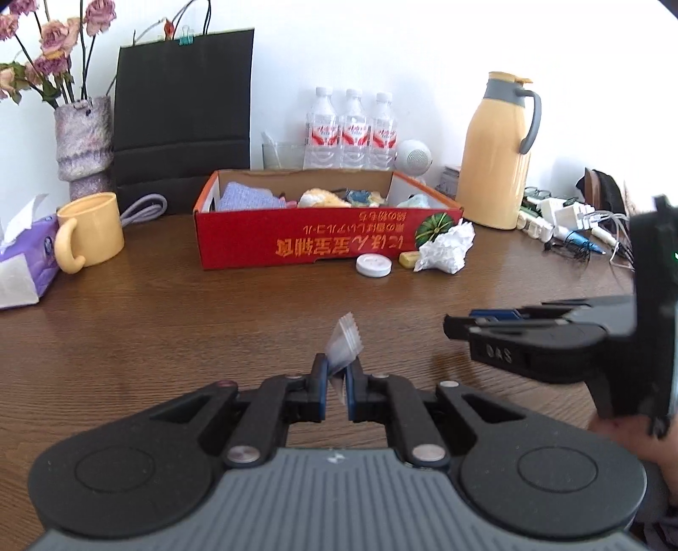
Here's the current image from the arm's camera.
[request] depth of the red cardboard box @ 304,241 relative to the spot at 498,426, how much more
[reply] 11.4 inches
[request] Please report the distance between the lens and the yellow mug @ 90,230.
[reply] 12.3 inches
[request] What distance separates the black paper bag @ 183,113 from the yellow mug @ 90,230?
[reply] 10.0 inches
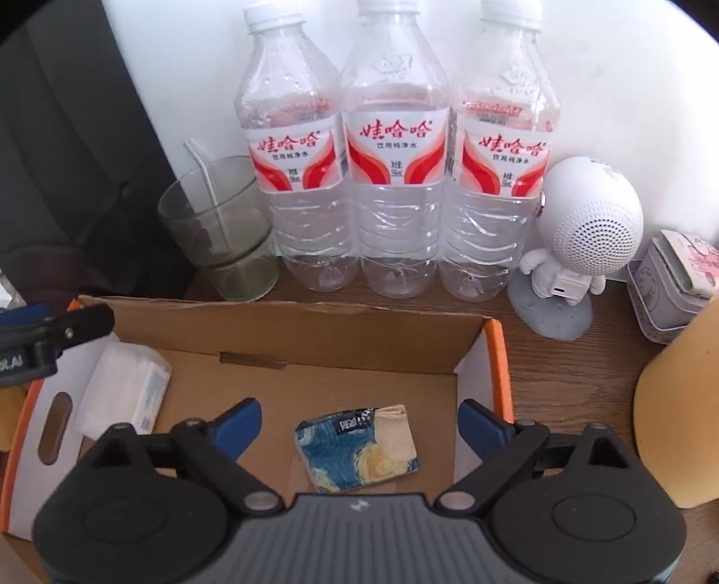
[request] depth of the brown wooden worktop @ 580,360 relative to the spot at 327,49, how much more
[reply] 3.3 inches
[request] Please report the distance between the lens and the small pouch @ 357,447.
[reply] 7.2 inches
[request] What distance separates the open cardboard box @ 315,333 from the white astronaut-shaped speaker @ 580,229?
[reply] 7.1 inches
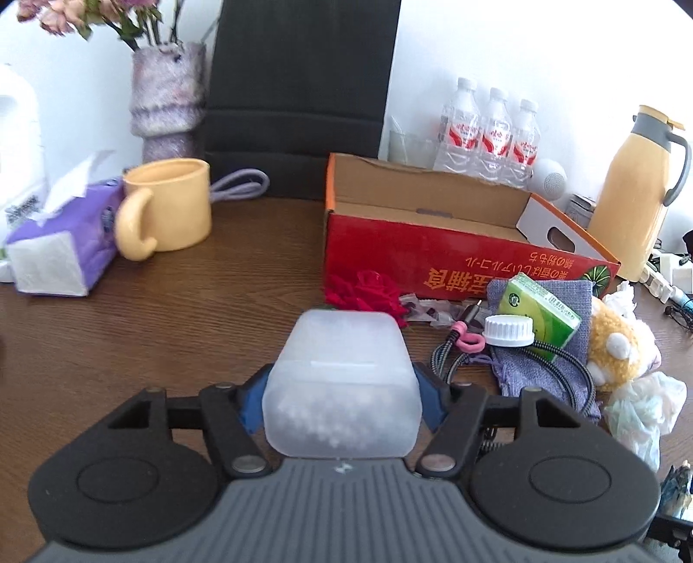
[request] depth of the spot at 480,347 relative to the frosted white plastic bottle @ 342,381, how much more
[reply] 4.2 inches
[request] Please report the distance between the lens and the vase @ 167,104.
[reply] 14.3 inches
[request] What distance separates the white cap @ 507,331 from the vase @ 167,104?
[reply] 19.9 inches
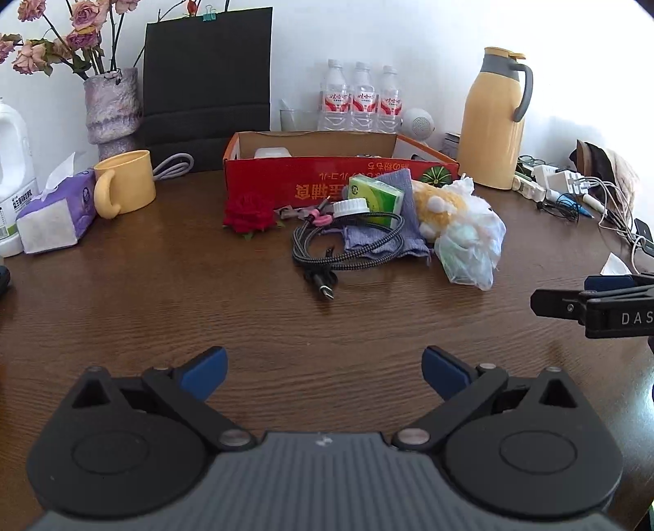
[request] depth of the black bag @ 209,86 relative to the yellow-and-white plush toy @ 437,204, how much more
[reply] 6.2 inches
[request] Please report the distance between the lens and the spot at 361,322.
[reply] 9.0 inches
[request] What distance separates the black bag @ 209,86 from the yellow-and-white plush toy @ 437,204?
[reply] 18.2 inches
